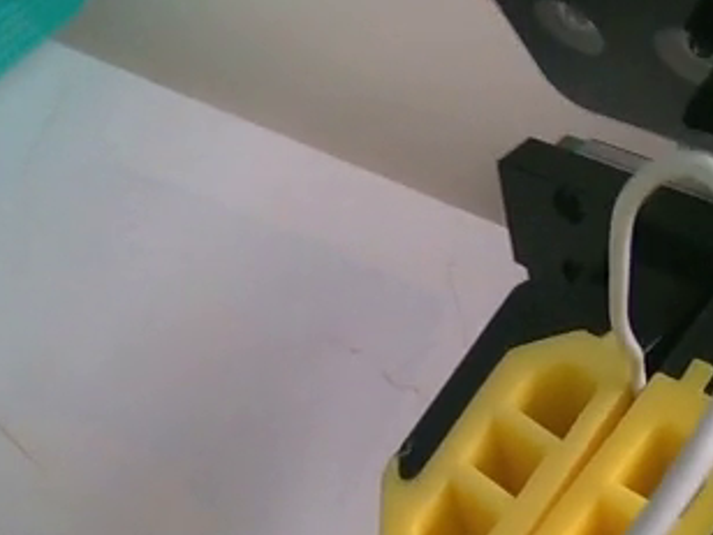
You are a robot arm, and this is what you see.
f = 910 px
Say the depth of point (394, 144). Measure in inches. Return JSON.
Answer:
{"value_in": 27.0}
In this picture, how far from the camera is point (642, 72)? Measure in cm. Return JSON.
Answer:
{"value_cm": 10.3}
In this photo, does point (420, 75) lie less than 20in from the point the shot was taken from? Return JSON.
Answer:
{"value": false}
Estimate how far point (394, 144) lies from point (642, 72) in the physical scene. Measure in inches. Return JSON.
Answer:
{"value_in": 23.1}
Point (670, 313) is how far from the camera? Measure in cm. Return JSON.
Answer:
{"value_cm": 13.8}
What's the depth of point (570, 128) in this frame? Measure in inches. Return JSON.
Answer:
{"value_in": 25.7}
